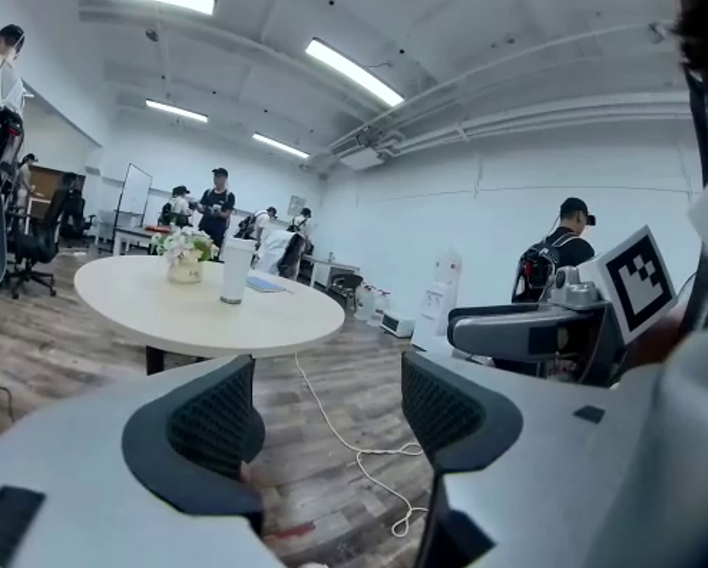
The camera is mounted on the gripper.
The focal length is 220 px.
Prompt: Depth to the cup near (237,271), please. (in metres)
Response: 0.601

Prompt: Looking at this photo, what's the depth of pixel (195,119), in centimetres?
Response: 330.9

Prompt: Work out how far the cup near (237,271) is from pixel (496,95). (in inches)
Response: 149.5

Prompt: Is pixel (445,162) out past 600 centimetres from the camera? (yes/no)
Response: No.

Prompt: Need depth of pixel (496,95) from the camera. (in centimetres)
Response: 208.2

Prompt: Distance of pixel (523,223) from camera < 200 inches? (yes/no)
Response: Yes.

